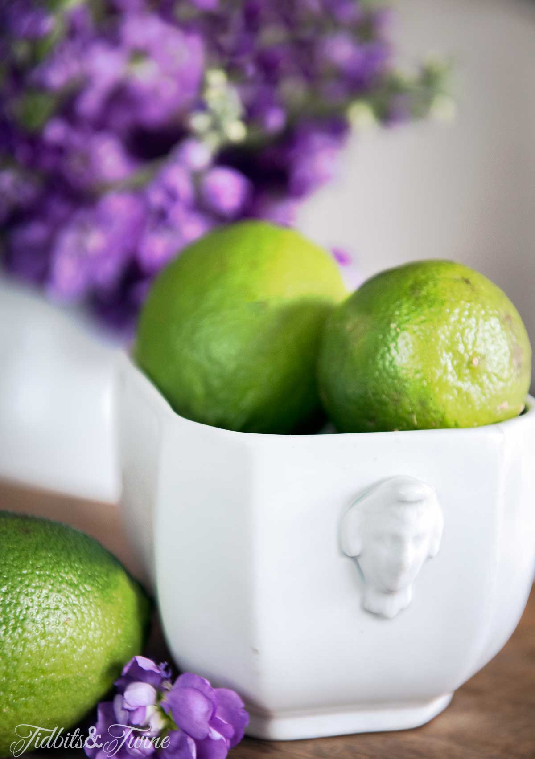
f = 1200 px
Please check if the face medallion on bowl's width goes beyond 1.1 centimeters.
yes
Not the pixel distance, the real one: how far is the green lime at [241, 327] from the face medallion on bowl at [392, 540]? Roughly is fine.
Straight line: 7 centimeters.
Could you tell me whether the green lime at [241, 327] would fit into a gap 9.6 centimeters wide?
yes
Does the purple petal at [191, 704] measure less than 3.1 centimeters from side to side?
yes
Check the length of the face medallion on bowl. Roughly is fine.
close to 3 centimeters
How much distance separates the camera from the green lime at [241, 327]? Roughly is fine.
29 centimeters, roughly.
